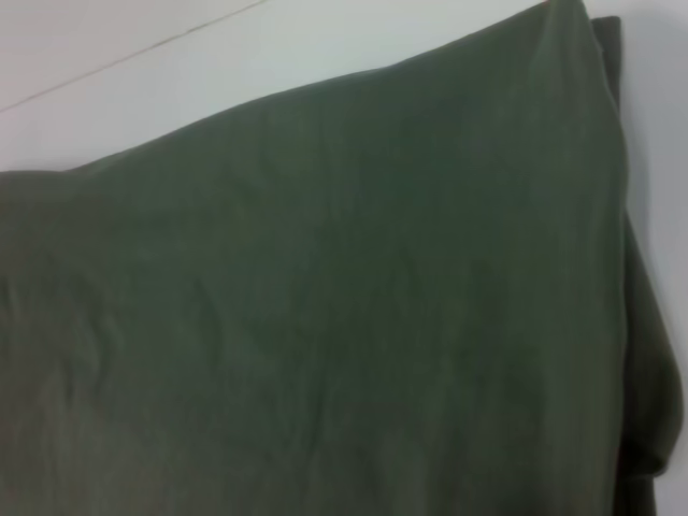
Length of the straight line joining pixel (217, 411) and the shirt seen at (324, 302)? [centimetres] roughly 6.8cm
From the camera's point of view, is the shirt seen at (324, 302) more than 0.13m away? yes
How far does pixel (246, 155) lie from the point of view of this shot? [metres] roughly 0.336m
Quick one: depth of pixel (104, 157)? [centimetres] roughly 42.4cm
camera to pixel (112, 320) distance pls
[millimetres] roughly 359mm
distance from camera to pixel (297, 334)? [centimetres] roughly 28.3cm
